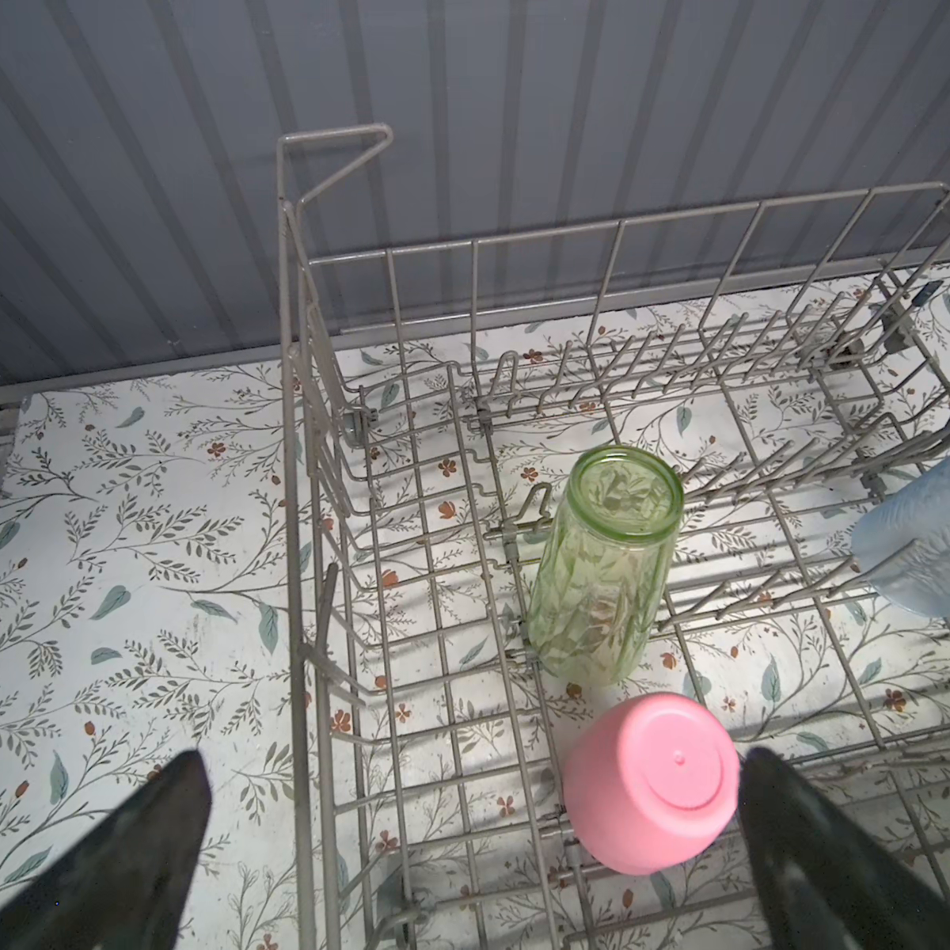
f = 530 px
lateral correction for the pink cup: 8.7 cm right
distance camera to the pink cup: 24.9 cm
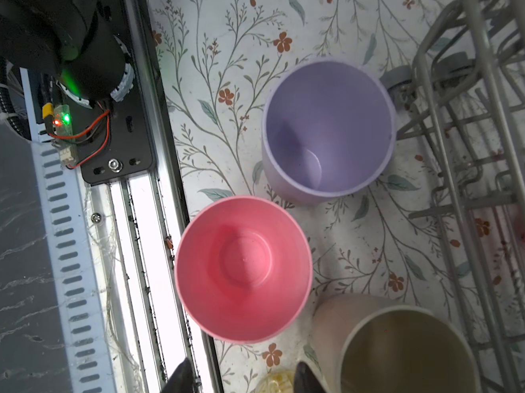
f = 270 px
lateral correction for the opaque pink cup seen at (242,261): 0.2 cm right
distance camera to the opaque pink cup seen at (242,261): 25.3 cm
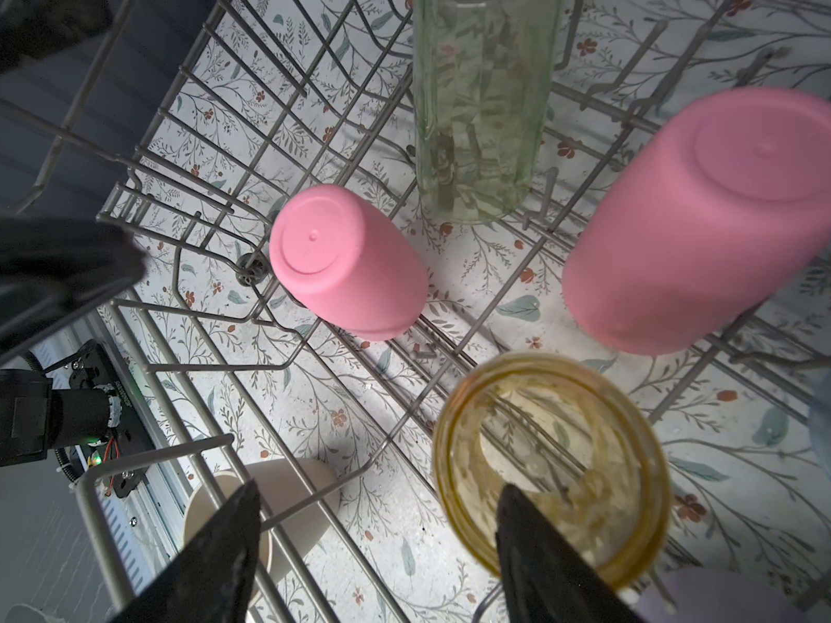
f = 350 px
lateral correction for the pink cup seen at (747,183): 12.3 cm right
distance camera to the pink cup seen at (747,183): 11.4 cm
